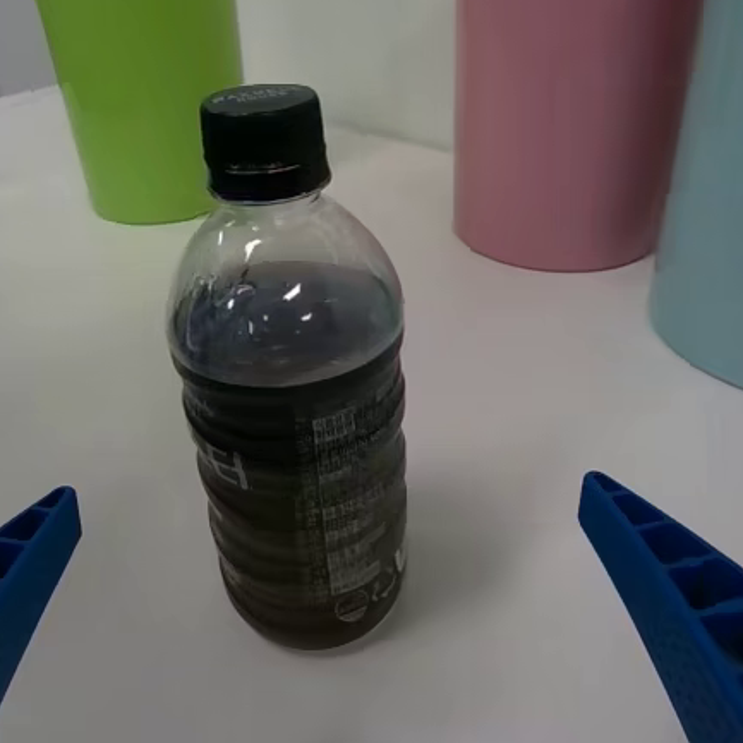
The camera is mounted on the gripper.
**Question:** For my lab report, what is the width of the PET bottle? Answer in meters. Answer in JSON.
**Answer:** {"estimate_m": 0.063}

